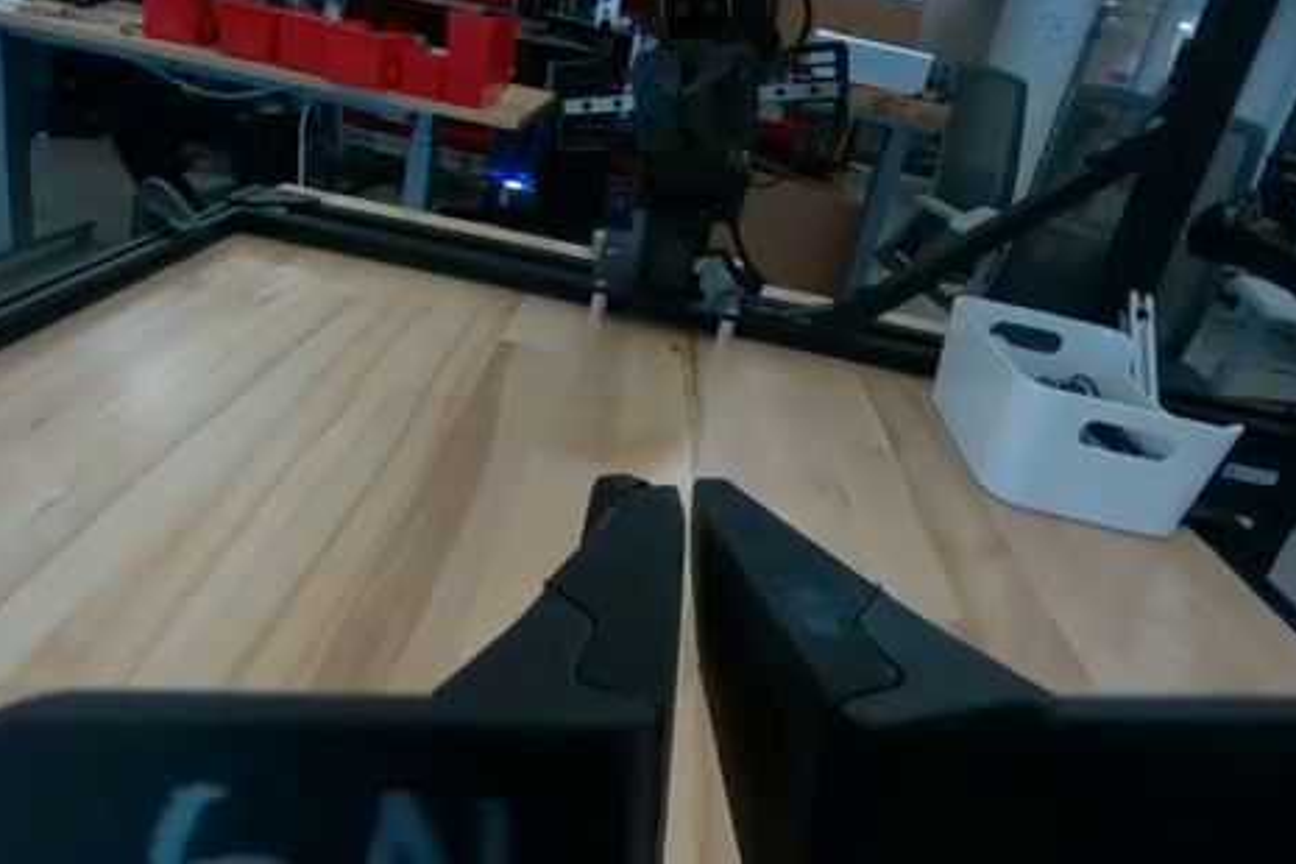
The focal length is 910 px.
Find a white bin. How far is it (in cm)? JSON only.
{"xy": [1021, 427], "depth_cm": 55.2}
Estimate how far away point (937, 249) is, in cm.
74.3
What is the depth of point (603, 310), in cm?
75.7
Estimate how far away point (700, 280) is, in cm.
77.1
